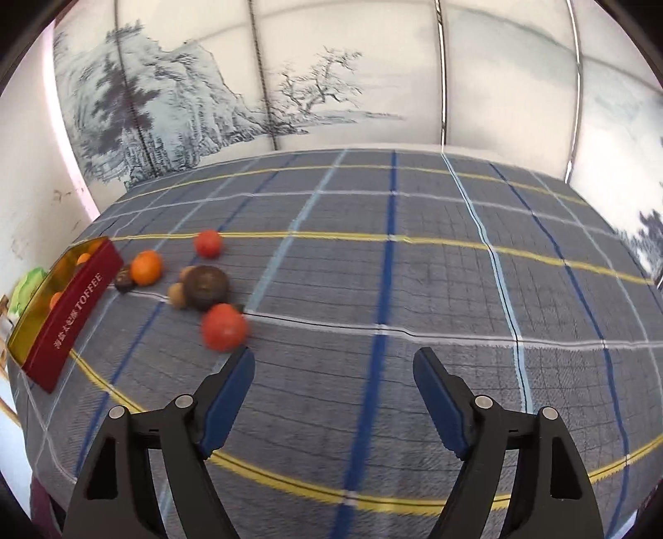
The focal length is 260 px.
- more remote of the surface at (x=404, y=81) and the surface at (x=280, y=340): the surface at (x=404, y=81)
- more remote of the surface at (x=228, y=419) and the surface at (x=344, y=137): the surface at (x=344, y=137)
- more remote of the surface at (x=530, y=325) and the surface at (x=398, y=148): the surface at (x=398, y=148)
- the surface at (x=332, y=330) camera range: 176 mm
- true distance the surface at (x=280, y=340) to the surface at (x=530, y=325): 191 mm
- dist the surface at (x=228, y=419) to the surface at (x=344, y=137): 729 mm
